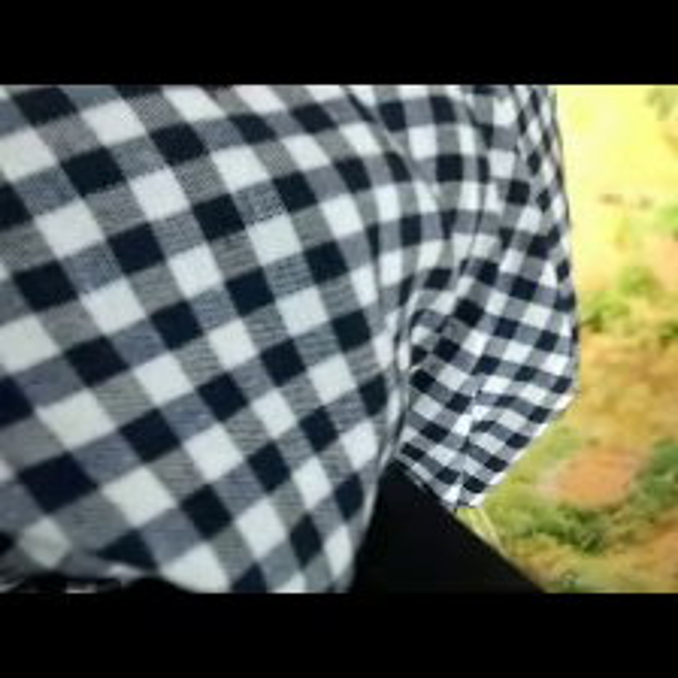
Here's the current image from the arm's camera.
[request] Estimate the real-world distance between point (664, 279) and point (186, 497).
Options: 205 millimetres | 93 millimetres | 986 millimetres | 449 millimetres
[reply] 205 millimetres
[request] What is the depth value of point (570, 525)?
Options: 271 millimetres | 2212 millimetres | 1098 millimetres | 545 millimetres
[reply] 271 millimetres
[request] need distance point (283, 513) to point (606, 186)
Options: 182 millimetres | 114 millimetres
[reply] 182 millimetres
